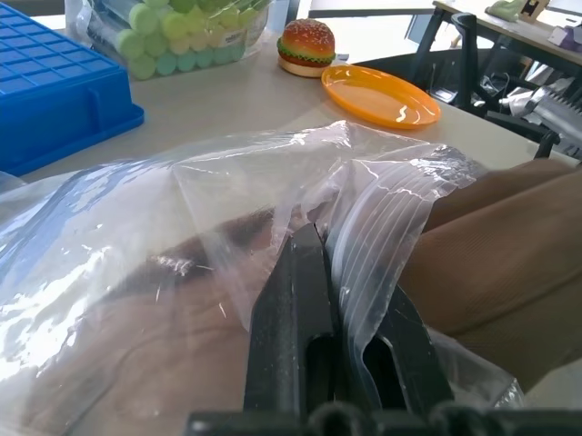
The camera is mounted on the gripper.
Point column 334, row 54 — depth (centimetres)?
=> 58.2
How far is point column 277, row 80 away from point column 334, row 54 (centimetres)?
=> 10.8
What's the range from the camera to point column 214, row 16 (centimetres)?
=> 46.2
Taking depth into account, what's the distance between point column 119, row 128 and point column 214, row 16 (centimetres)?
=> 21.0
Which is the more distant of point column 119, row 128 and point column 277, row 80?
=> point column 277, row 80
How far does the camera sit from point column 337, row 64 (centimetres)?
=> 59.8
